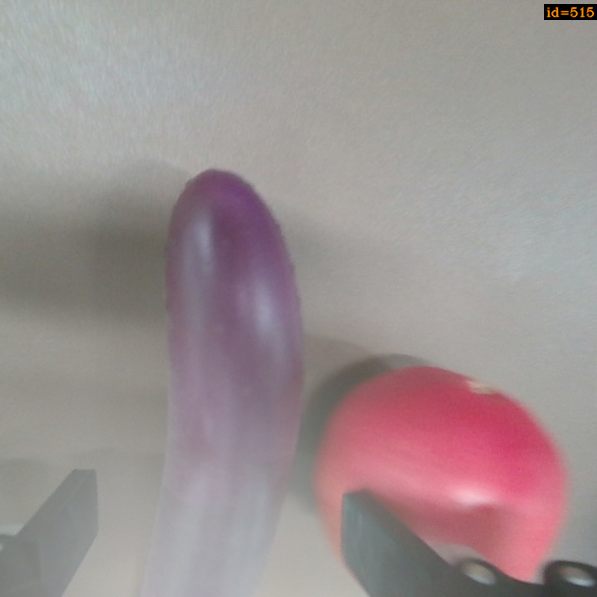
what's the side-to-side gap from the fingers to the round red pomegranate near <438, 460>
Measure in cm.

6.1 centimeters right

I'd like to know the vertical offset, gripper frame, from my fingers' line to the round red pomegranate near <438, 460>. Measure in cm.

2.2 centimeters up

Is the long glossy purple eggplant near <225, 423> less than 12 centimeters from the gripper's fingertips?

Yes

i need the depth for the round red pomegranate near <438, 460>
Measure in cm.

13.2 centimeters

